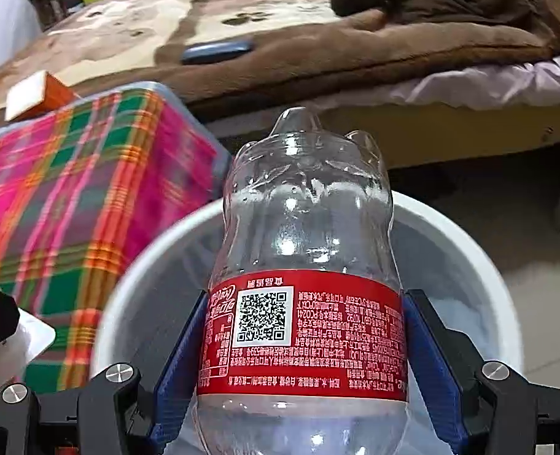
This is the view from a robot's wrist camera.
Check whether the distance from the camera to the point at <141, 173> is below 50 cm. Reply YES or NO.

YES

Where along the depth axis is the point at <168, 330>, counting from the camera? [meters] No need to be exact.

It's roughly 0.10 m from the lens.

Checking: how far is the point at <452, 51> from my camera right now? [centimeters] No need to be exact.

Its depth is about 54 cm.

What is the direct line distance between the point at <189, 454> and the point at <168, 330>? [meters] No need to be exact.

Close to 0.17 m.

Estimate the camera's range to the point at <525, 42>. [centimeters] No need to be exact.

Roughly 53 cm from the viewpoint.

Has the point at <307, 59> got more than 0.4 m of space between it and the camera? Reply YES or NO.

YES

